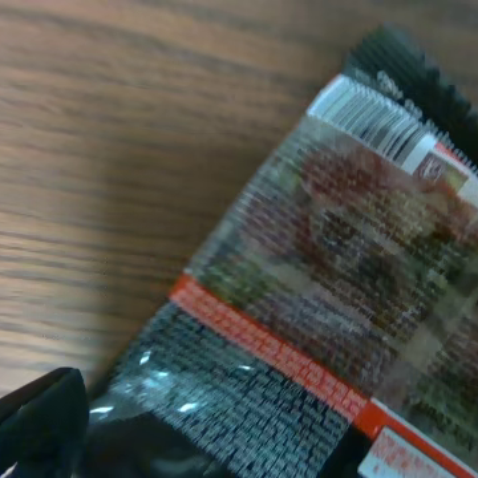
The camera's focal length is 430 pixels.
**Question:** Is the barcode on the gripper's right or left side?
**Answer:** I'm going with right.

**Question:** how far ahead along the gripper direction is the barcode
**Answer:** Roughly 3.8 cm.

